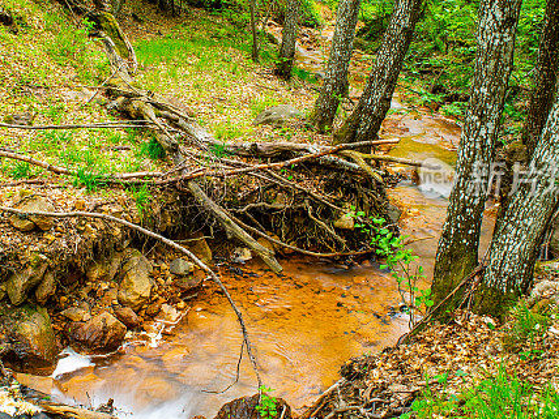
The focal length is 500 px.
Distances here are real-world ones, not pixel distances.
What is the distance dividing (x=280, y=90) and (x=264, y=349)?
9.24 metres

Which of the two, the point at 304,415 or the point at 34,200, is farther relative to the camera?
the point at 34,200

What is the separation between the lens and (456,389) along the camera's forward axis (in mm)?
4818

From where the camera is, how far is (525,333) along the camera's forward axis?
17.1ft

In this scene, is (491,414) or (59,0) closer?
(491,414)

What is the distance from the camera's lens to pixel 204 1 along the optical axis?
62.8 ft

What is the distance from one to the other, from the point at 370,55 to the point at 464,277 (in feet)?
59.2

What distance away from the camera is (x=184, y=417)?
5477 mm

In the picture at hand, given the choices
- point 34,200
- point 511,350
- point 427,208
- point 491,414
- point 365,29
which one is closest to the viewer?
point 491,414

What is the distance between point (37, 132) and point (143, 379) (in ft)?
15.6

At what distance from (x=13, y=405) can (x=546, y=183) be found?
556cm

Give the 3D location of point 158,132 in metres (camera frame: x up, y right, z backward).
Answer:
(1.33, -2.09, -8.38)

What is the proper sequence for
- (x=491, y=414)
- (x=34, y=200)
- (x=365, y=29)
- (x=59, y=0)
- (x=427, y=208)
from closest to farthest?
(x=491, y=414), (x=34, y=200), (x=427, y=208), (x=59, y=0), (x=365, y=29)

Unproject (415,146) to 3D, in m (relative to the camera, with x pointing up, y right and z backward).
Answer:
(1.67, 3.44, -13.91)

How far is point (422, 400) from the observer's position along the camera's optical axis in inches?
188

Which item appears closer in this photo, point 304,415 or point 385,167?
point 304,415

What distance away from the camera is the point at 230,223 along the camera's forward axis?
7.53 m

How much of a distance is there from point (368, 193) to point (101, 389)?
5.42 meters

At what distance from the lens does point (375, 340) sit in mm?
7036

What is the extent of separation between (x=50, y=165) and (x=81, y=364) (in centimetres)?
285

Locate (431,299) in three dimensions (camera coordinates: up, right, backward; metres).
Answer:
(-0.97, 1.61, -6.03)

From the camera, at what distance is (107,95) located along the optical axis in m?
10.1

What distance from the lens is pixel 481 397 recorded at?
14.3ft
